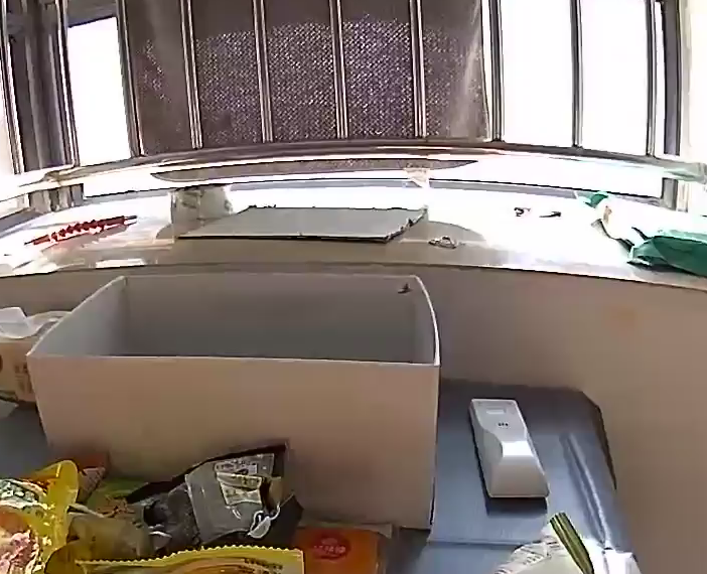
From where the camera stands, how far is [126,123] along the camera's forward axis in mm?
1061

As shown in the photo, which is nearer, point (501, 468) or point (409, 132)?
point (501, 468)

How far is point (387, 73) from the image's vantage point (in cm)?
98.1

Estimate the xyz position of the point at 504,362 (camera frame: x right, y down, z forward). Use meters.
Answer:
(0.151, 0.071, 0.608)

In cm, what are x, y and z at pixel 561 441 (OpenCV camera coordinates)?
(18.0, 12.4, 49.8)

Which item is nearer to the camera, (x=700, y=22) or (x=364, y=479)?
(x=364, y=479)

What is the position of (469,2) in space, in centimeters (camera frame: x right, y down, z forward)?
(19.1, -47.0, 92.0)

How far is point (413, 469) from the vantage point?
1.227 ft

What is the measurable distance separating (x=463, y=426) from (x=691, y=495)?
32.5 cm

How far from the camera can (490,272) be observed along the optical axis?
58.7cm

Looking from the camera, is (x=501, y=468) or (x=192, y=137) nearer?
(x=501, y=468)

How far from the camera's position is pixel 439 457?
47.5cm

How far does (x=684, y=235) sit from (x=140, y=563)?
0.639 metres

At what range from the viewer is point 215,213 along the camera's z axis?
904mm

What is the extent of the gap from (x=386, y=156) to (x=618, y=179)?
1.451 ft

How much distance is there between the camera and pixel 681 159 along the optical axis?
0.922m

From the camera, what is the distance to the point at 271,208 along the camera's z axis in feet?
3.029

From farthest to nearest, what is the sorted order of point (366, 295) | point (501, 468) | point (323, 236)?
point (323, 236)
point (366, 295)
point (501, 468)

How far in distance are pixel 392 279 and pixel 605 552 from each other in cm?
28.9

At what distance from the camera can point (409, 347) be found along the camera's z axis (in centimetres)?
54.7

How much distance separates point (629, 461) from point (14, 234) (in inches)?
39.65

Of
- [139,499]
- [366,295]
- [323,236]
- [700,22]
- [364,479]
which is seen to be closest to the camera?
[139,499]

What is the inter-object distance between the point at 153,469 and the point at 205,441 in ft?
0.171
